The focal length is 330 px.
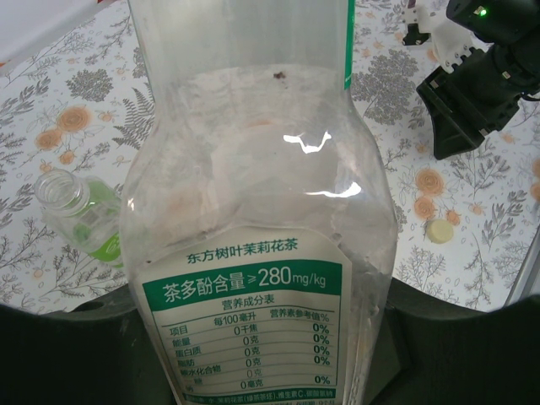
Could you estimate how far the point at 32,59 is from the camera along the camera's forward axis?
1.537 ft

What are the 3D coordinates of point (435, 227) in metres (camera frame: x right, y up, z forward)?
(0.212, -0.030, 0.413)

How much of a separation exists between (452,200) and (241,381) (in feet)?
1.45

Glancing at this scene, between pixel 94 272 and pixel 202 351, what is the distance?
344mm

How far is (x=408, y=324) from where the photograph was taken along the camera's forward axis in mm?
64

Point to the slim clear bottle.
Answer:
(254,212)

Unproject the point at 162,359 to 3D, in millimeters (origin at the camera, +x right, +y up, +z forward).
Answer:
(-25, -37, 77)

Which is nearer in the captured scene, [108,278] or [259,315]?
[259,315]

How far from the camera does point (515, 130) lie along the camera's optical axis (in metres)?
0.49

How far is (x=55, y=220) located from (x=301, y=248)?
0.820 ft

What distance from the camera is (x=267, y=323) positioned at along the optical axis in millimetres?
75

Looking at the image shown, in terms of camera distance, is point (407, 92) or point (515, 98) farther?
point (407, 92)

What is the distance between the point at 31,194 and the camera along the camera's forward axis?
15.52 inches

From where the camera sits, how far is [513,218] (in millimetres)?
436

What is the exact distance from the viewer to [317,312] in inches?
2.97

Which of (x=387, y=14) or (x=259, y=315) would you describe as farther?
(x=387, y=14)

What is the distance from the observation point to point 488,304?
391 mm
